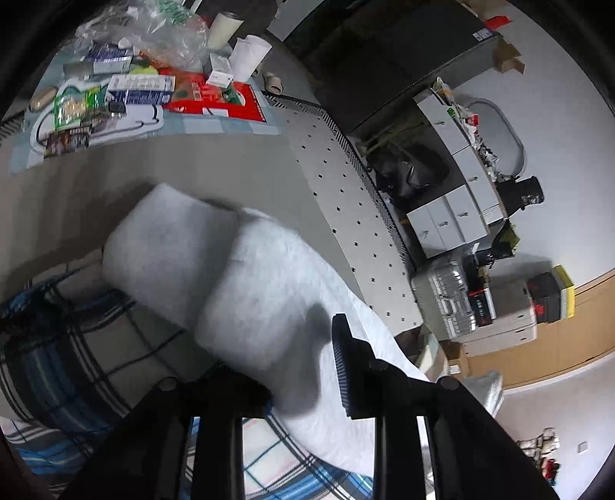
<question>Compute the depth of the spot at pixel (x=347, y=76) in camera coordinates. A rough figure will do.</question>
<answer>47 inches</answer>
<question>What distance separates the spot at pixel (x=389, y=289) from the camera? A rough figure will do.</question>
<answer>45 inches</answer>
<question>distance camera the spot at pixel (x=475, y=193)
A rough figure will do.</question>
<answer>41 inches</answer>
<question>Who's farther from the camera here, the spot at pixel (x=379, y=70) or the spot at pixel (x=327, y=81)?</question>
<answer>the spot at pixel (x=327, y=81)</answer>
